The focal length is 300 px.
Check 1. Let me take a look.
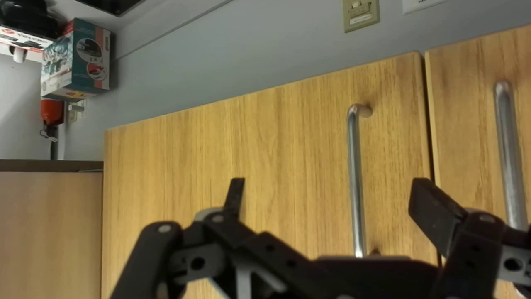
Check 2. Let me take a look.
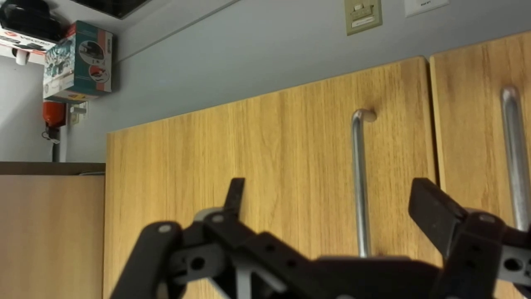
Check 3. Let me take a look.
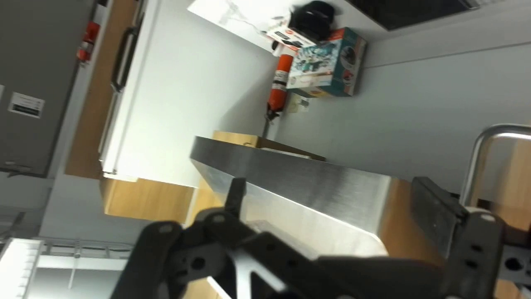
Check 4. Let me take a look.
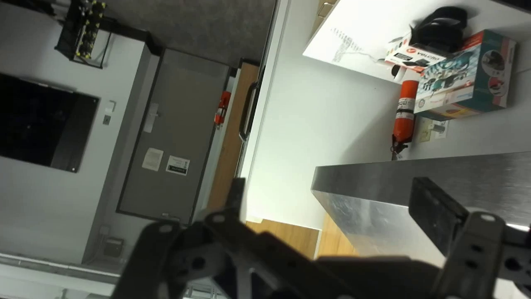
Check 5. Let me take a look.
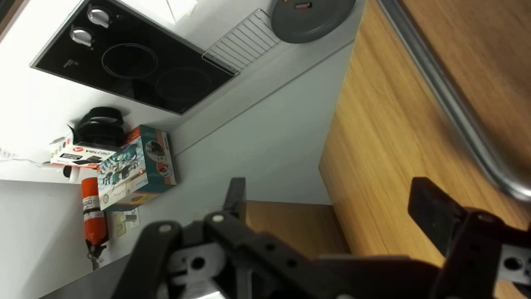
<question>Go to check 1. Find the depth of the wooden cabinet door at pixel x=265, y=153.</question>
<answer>about 28.6cm</answer>
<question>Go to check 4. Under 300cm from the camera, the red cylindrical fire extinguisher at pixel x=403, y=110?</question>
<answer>yep</answer>
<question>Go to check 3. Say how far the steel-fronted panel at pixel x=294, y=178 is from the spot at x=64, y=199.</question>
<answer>about 311.0cm</answer>
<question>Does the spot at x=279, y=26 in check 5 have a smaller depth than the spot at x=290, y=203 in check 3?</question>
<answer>nope</answer>
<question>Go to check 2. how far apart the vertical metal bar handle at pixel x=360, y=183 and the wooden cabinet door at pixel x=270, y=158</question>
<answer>about 10.4cm</answer>
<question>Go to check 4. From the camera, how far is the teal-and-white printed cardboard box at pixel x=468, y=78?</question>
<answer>about 105.1cm</answer>
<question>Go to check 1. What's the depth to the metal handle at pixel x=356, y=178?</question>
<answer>about 20.1cm</answer>
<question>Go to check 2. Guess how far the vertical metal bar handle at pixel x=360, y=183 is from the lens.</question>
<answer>about 20.0cm</answer>
